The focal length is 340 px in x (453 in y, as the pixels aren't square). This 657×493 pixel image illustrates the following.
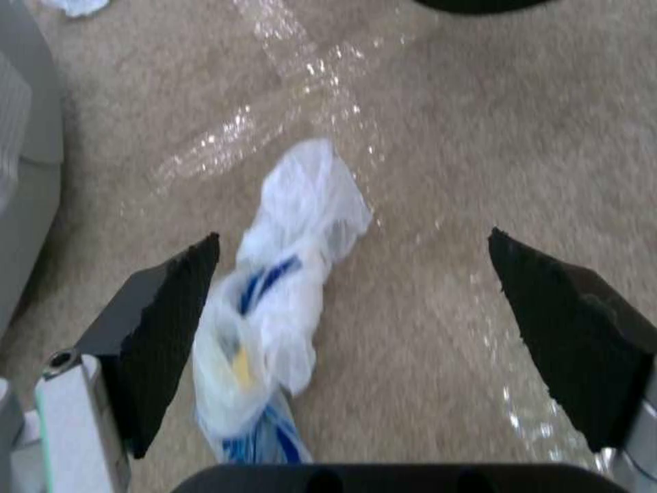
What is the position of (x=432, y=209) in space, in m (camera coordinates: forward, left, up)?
(0.230, -0.071, 0.019)

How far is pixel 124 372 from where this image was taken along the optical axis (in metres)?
0.073

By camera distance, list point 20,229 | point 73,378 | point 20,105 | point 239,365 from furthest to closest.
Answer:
point 20,105 > point 20,229 > point 239,365 > point 73,378

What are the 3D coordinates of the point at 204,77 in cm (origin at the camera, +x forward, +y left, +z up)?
(32.0, 12.1, 12.3)

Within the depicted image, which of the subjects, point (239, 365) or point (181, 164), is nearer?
point (239, 365)

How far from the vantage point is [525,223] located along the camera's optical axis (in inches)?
8.55

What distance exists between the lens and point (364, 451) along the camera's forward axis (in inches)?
7.06

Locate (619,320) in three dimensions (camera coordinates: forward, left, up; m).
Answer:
(0.076, -0.066, -0.013)

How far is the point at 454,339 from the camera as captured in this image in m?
0.195

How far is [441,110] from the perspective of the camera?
0.264m

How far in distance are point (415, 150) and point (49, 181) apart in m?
0.270

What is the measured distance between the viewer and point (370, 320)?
20.7 cm

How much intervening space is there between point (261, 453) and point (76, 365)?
0.123m

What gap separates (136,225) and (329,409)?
0.616ft

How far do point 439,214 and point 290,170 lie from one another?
0.103 m

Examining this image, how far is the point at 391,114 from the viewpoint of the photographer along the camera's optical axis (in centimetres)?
26.9

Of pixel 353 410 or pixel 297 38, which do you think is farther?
pixel 297 38

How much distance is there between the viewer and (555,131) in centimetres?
24.1

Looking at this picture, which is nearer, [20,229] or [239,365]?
[239,365]

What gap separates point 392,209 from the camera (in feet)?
0.772

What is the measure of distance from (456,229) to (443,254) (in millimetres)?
17

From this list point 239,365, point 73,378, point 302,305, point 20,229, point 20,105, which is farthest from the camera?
point 20,105

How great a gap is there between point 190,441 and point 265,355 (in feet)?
0.251
